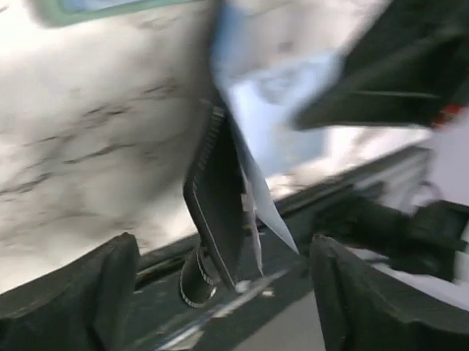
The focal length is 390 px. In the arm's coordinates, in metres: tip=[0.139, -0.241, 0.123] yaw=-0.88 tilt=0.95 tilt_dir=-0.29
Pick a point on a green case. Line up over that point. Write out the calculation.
Green case: at (50, 7)
Spot straight below the gripper: (79, 179)
Error right in the image ≈ -0.003 m
Error up in the image ≈ 0.086 m
Image right, in the arm's axes = (cos(yaw), sin(yaw)) = (cos(-0.88), sin(-0.88)) = (0.637, -0.771)
Image up, in the arm's axes = (-sin(yaw), cos(yaw)) = (0.771, 0.637)
Move = error right × image right + error up × image up = -0.003 × (0.637, -0.771) + 0.086 × (0.771, 0.637) = (0.064, 0.057) m
Goal = tip + move = (0.139, -0.241) + (0.064, 0.057) = (0.203, -0.184) m
Length of the move = √(0.064² + 0.057²) = 0.086 m
Lined up before the move (within 0.02 m)? 0.086 ≥ 0.02, so no
